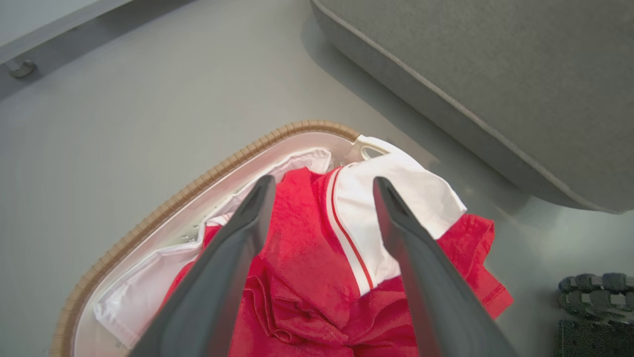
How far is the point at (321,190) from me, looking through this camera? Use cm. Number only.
23.8
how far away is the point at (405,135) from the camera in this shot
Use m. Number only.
0.438
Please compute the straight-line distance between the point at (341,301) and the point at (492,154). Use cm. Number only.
30.2
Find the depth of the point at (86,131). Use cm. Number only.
36.1
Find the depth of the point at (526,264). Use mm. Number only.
381
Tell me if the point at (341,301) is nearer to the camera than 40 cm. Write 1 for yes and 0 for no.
1
